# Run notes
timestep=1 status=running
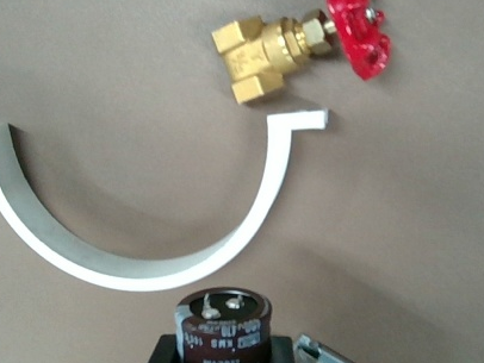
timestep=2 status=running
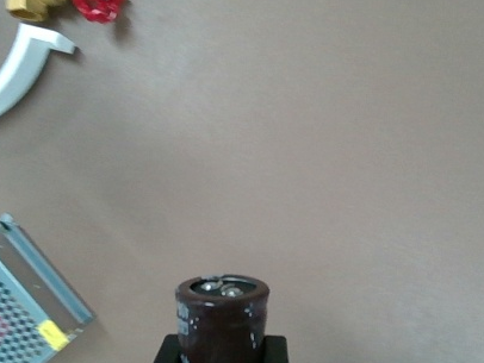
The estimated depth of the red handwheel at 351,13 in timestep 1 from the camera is 17.7 cm.
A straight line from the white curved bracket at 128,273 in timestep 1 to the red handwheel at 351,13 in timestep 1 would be 17.0 cm long.
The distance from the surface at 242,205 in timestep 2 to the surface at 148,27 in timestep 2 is 13.8 cm.
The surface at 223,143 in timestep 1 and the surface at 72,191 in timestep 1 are 9.3 cm apart.
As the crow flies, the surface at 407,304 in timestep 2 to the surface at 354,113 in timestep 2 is 13.6 cm.
